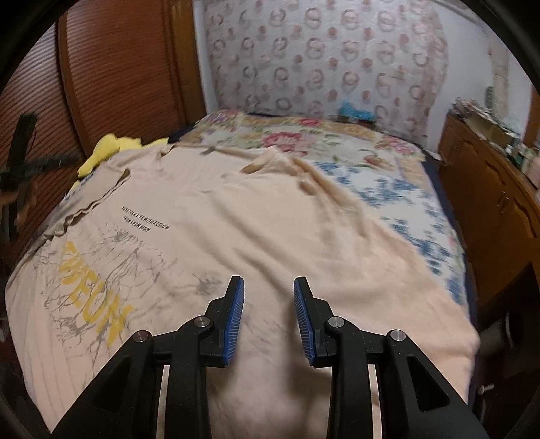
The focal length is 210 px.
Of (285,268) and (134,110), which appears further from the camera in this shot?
(134,110)

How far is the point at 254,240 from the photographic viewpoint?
190 mm

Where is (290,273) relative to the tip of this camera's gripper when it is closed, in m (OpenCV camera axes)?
(0.015, -0.003, 0.033)

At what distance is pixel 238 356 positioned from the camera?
118 millimetres

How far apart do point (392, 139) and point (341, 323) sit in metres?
1.305

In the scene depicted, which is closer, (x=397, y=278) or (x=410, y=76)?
(x=397, y=278)

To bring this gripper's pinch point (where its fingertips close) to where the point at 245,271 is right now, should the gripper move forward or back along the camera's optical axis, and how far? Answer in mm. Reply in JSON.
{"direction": "forward", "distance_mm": 39}

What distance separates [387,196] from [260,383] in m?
0.240

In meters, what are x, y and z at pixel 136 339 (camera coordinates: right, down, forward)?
(-0.052, 0.042, 0.061)

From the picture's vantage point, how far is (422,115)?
123.6cm

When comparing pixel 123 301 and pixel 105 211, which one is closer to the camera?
pixel 123 301

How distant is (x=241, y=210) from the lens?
219 mm

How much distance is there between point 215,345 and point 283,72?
205.1cm

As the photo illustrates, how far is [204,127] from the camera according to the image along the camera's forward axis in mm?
1120

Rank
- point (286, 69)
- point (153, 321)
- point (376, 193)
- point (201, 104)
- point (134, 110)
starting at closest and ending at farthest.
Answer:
1. point (153, 321)
2. point (376, 193)
3. point (134, 110)
4. point (286, 69)
5. point (201, 104)

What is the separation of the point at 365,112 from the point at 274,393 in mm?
1909

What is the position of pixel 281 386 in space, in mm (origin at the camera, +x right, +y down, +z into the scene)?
(7, 96, 104)

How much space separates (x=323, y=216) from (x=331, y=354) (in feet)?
0.507

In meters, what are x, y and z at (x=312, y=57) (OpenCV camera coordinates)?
(0.362, -1.483, 1.309)

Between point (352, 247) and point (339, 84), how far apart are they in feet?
6.080

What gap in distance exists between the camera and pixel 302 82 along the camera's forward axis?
59.57 inches

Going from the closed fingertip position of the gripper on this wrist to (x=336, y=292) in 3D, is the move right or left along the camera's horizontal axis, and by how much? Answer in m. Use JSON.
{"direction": "right", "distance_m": 0.048}

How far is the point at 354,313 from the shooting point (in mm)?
137

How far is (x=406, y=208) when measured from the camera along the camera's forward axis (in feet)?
0.710

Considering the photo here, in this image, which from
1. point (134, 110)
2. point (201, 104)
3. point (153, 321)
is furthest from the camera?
point (201, 104)

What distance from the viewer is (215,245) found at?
189 mm

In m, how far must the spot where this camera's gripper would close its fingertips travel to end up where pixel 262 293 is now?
0.027
